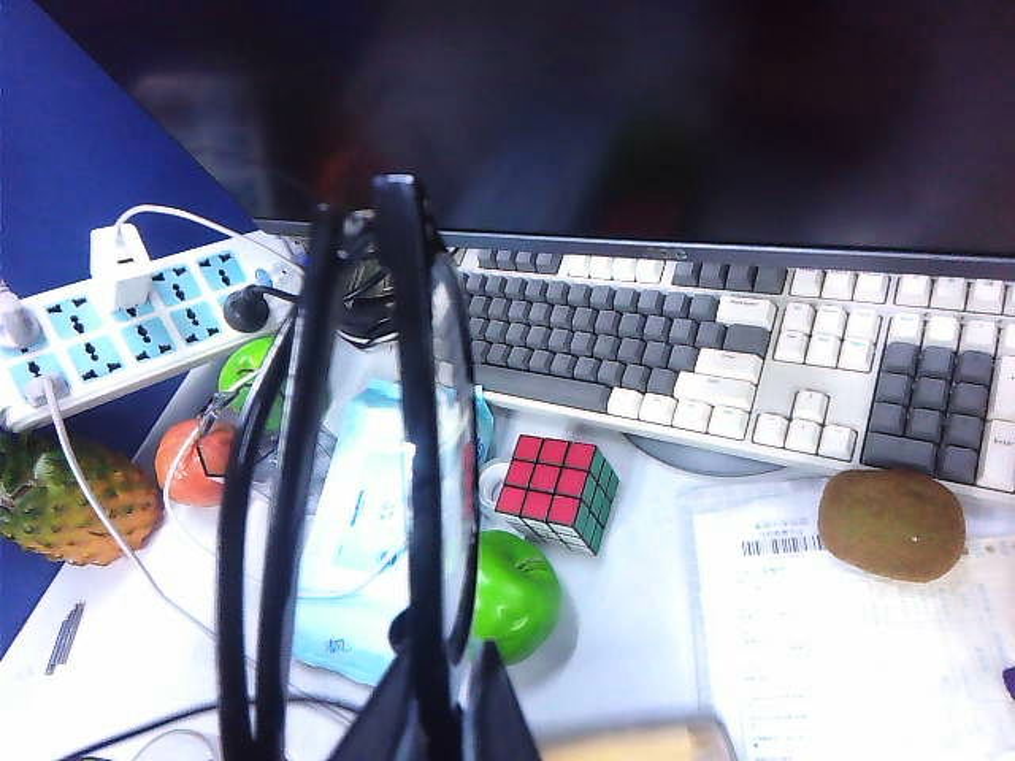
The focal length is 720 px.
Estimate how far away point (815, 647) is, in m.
0.403
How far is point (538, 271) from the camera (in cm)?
57.4
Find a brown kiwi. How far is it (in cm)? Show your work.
Position in the image: (892, 525)
Edges: (892, 468), (892, 579)
Apparent span = 579 - 468 = 111 px
True span: about 5.8 cm
Distance from the camera = focal length * true span / apparent span = 720 * 5.8 / 111 = 37.6 cm
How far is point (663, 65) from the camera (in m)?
0.258
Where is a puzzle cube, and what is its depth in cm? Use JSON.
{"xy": [555, 493], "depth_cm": 46.2}
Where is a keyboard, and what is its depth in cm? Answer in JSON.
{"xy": [746, 357], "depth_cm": 47.1}
